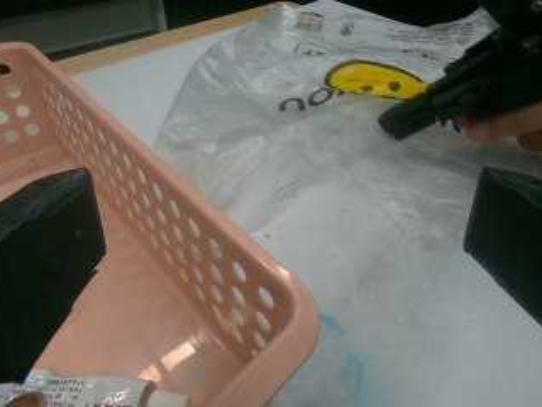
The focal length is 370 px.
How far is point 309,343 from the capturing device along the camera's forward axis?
4.18 inches

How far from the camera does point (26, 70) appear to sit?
0.259 metres

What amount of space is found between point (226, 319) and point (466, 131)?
226 mm

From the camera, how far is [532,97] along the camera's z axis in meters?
0.236

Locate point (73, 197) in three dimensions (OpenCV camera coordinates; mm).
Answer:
(-39, -1, 72)

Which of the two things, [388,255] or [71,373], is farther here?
[388,255]

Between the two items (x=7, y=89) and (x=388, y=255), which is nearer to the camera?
(x=388, y=255)

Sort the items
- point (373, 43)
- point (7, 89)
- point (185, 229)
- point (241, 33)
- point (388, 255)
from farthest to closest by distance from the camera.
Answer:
point (373, 43) > point (241, 33) > point (7, 89) > point (388, 255) > point (185, 229)

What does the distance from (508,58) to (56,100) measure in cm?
30.1

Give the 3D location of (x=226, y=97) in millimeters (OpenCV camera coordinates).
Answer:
(-46, -108, 375)

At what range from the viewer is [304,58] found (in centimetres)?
43.6

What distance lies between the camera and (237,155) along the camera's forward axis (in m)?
0.307

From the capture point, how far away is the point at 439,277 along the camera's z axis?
0.745ft

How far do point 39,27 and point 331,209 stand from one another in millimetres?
1722

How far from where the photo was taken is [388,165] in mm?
306

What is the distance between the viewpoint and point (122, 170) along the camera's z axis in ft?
0.646

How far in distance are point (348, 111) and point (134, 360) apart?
0.289m

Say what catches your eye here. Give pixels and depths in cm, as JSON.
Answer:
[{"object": "white tube", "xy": [66, 390], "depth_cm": 15.5}, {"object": "basket", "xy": [187, 255], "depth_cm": 17.6}]
